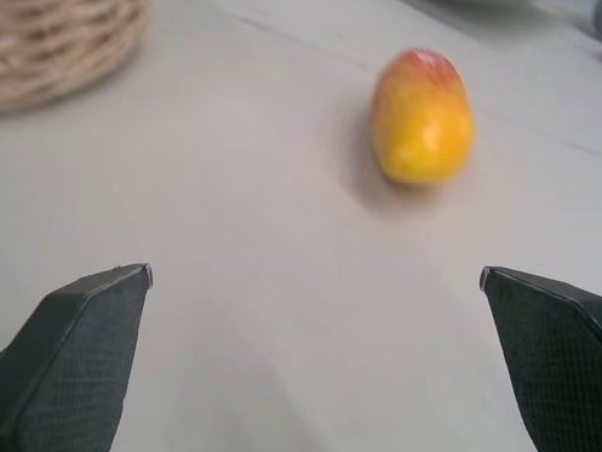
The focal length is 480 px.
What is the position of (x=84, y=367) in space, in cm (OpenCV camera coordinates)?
(-3.1, 2.1, 6.7)

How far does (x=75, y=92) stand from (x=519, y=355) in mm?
252

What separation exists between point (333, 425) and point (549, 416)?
0.092 m

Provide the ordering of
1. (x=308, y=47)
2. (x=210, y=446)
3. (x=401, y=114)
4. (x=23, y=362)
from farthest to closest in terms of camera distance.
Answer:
(x=308, y=47) → (x=401, y=114) → (x=210, y=446) → (x=23, y=362)

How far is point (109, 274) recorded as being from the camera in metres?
0.087

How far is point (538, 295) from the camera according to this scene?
0.272ft

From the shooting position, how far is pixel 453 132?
0.239 meters

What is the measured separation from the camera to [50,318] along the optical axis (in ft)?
0.216

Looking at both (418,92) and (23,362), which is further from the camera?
(418,92)

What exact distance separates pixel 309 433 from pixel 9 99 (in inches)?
7.60

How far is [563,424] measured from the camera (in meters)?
0.074

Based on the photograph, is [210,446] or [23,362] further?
[210,446]

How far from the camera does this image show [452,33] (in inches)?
17.01

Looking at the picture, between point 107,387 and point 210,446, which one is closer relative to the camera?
point 107,387

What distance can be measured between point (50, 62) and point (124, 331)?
0.185 metres

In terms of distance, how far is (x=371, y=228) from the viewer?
0.788ft

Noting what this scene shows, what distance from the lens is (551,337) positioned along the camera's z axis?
7.8 centimetres

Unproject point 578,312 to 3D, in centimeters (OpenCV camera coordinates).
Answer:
(4.1, 1.3, 7.2)

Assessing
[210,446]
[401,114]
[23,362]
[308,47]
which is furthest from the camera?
[308,47]

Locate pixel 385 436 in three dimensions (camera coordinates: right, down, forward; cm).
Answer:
(2.8, 6.9, 15.6)

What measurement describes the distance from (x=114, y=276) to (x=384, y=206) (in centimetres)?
18.6

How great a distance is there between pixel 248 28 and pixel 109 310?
0.314 m

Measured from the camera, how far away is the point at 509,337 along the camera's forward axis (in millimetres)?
93
